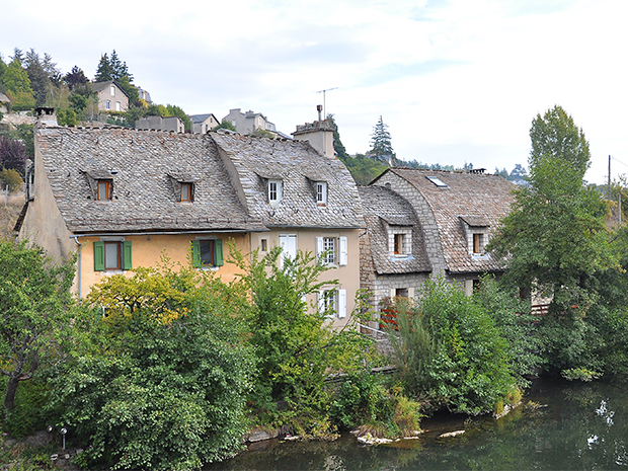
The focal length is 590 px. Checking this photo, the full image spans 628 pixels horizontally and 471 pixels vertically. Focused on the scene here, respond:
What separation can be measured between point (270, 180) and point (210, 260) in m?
4.72

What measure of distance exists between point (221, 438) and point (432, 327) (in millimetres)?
9072

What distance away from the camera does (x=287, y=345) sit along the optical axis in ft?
64.5

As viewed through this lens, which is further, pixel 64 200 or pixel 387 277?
pixel 387 277

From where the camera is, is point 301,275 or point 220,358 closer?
point 220,358

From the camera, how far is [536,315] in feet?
91.0

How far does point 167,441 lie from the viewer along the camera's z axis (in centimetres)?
1619

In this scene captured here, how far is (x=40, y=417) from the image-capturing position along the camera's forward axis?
17301 mm

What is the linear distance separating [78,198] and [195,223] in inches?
167

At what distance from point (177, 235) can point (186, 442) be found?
8.40 meters

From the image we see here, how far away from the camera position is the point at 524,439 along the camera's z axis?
20.2m

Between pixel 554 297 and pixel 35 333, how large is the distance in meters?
21.6

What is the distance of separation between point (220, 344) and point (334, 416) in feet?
19.4

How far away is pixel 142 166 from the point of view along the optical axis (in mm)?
24102

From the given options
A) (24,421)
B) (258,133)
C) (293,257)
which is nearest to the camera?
(24,421)

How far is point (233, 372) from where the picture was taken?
17.1 meters

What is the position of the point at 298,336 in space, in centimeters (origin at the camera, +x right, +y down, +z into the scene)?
(-53, 340, 1974)

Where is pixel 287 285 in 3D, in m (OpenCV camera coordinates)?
(-0.90, 1.67, 19.79)

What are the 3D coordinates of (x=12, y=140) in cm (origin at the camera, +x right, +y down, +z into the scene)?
(-3131, -989, 6151)

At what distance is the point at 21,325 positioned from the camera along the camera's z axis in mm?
15901

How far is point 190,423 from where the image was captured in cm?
1596

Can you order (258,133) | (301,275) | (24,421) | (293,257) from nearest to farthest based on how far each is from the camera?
(24,421) < (301,275) < (293,257) < (258,133)
